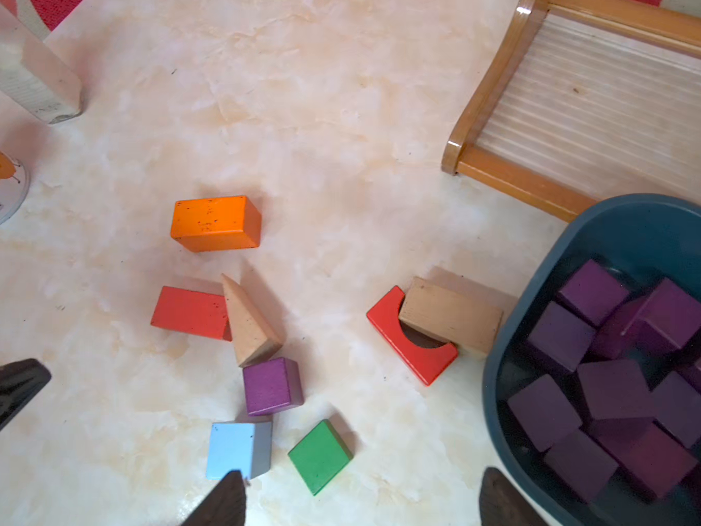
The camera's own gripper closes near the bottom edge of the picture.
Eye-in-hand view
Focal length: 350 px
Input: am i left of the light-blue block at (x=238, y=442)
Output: No
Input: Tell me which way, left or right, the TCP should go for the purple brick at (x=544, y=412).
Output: Right
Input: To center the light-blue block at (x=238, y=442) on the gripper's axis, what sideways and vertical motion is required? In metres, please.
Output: 0.076 m left and 0.085 m down
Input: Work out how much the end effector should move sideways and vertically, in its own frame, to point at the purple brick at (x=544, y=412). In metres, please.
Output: 0.103 m right and 0.056 m down
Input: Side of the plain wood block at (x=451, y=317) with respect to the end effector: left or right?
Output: Right
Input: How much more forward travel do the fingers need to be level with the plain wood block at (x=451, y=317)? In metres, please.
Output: 0.127 m
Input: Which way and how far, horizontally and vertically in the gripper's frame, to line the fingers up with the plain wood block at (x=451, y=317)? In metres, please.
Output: 0.057 m right and 0.024 m down
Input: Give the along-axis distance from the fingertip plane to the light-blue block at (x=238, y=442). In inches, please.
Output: 3.5 in
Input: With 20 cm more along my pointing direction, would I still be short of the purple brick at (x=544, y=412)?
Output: No
